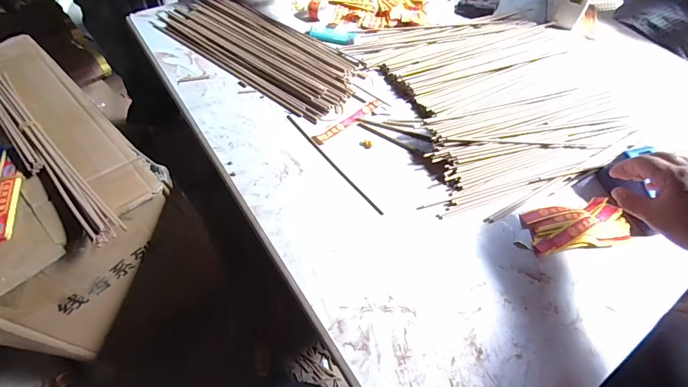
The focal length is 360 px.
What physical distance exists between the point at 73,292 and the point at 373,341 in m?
0.403

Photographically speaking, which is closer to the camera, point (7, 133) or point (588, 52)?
point (7, 133)

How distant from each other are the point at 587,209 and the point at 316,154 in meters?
0.342

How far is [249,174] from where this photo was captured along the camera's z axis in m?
0.448

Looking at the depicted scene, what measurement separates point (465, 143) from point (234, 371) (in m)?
0.615

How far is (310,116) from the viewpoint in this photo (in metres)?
0.506

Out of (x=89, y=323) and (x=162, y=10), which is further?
(x=162, y=10)

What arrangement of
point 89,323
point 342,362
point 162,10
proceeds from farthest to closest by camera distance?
1. point 162,10
2. point 89,323
3. point 342,362

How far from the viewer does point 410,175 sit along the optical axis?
0.465 m

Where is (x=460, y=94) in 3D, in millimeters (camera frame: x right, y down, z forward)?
(175, -148, 537)

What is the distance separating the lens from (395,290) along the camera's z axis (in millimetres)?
379

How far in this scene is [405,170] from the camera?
1.535ft

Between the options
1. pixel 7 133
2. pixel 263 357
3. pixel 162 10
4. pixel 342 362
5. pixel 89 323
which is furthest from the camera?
pixel 263 357

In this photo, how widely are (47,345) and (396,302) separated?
0.493 m

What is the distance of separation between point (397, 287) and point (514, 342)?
125 mm

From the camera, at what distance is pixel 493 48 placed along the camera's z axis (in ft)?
1.927

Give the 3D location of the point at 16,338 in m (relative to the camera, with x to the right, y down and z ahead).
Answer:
(-0.414, 0.183, 0.454)

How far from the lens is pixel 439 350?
13.80 inches

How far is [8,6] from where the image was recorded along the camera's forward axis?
854 millimetres

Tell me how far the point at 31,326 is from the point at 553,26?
3.131 feet

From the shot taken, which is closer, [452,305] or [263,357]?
[452,305]

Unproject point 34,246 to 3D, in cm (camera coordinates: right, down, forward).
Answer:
(-35.3, 6.0, 41.0)

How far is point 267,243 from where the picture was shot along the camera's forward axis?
399mm
